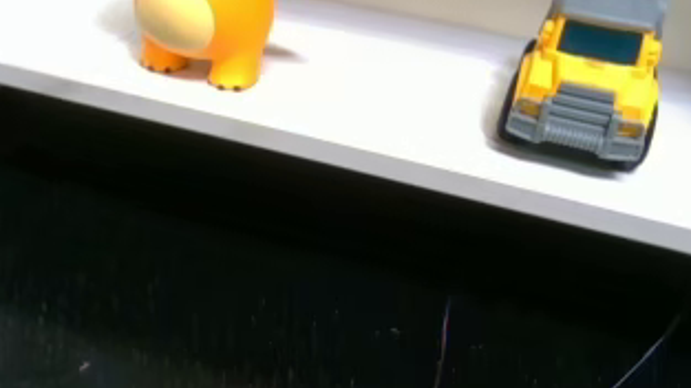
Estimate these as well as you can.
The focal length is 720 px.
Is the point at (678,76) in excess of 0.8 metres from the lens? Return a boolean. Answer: false
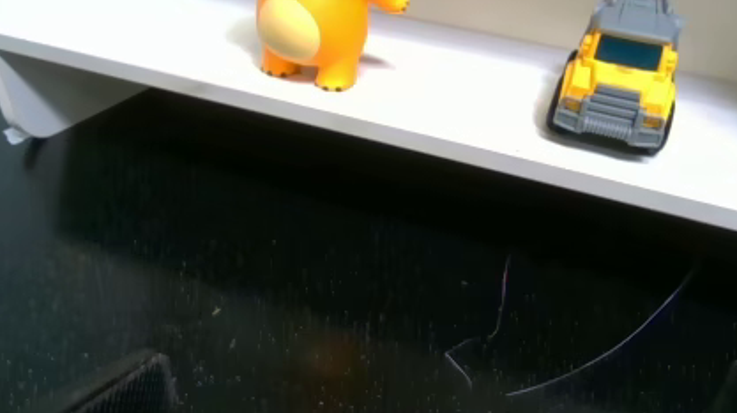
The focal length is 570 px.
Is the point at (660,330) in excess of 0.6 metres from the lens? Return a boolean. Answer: false
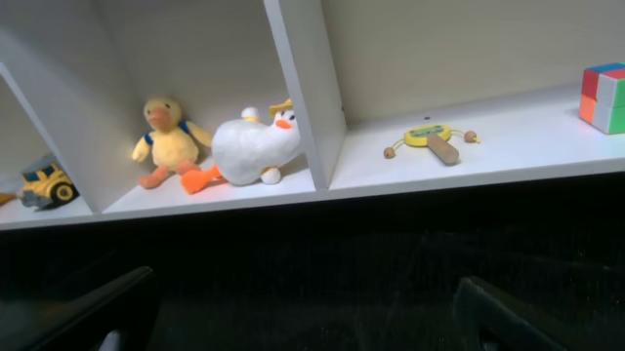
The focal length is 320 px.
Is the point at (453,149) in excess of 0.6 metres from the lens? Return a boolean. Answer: false
